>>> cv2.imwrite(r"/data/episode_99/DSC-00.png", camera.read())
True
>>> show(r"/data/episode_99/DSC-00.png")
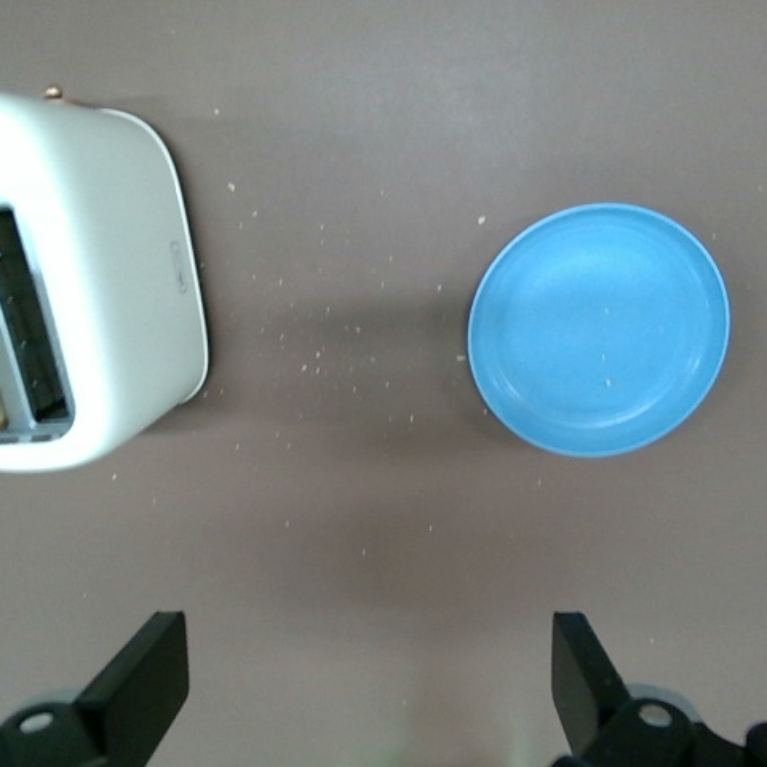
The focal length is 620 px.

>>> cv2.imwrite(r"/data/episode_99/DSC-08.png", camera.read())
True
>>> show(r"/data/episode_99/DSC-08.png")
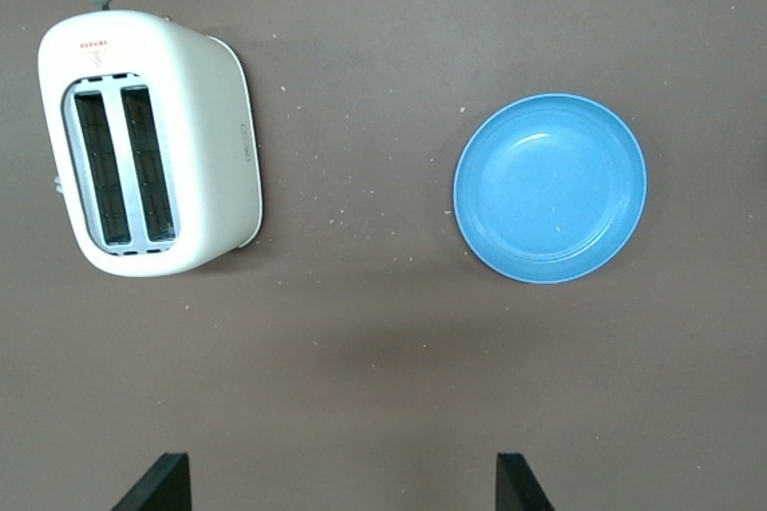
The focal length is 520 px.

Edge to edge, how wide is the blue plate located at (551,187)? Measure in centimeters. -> 20.0 centimeters
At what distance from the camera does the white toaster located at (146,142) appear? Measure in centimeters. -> 44.7 centimeters
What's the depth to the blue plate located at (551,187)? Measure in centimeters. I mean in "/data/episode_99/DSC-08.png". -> 55.9 centimeters
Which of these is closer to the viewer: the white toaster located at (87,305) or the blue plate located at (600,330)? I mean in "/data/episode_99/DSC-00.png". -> the white toaster
